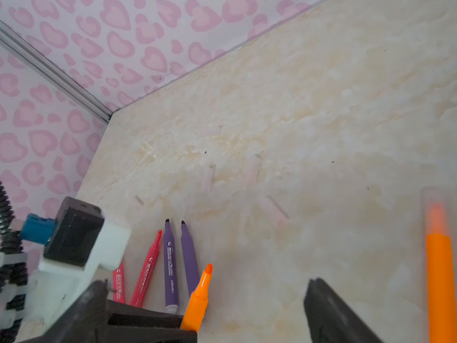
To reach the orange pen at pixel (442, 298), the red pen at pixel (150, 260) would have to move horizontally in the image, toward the right.
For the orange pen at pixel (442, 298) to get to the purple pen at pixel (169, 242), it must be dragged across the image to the left.
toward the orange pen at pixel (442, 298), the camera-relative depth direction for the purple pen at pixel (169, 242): closer
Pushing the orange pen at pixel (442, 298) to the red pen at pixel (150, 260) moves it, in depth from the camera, farther
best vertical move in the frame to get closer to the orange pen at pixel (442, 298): down
